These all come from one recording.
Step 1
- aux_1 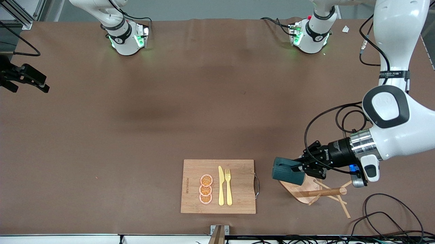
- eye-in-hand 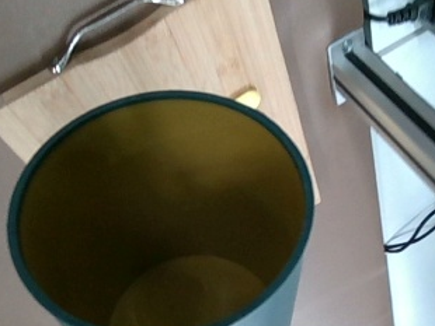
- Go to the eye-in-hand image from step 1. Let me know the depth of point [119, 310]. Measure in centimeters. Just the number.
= 19.3
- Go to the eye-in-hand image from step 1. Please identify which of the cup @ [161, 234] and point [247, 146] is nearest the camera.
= point [247, 146]
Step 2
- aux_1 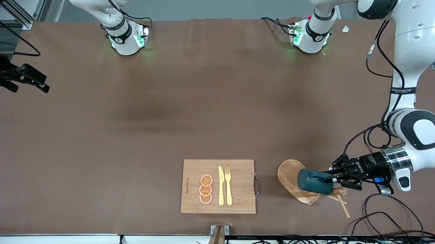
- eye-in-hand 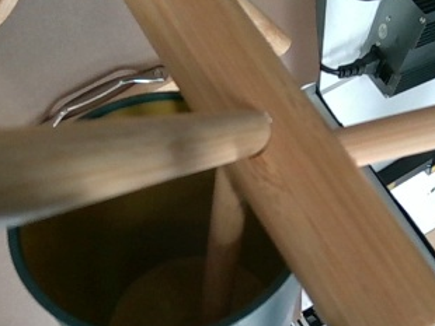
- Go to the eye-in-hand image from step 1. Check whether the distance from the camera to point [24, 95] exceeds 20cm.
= Yes.
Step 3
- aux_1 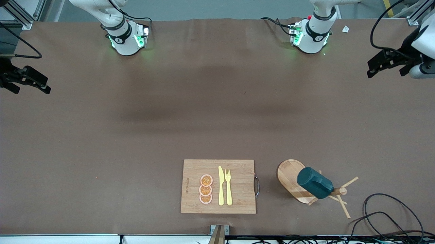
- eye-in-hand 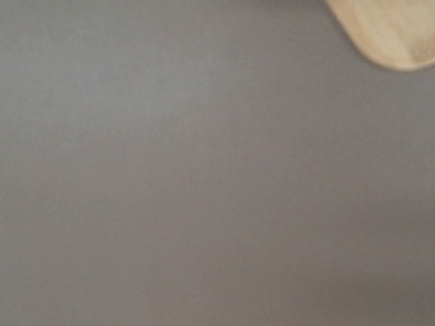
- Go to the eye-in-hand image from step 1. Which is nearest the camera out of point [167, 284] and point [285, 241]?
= point [285, 241]
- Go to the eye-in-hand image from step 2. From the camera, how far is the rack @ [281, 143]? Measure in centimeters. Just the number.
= 11.5
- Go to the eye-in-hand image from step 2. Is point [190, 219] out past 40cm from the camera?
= No.
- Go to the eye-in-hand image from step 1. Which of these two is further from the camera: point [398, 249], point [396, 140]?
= point [398, 249]
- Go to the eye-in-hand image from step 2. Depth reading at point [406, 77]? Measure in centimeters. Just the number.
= 58.7
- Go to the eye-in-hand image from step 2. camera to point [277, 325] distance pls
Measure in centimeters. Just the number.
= 13.8
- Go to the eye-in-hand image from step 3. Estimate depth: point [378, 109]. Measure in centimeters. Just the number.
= 61.3
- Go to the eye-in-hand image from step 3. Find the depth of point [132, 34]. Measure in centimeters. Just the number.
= 63.9
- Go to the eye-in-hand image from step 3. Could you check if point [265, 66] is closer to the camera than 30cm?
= No.
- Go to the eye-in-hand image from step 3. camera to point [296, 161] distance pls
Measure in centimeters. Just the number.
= 62.5
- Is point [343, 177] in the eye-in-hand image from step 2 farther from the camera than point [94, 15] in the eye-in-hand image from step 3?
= No.
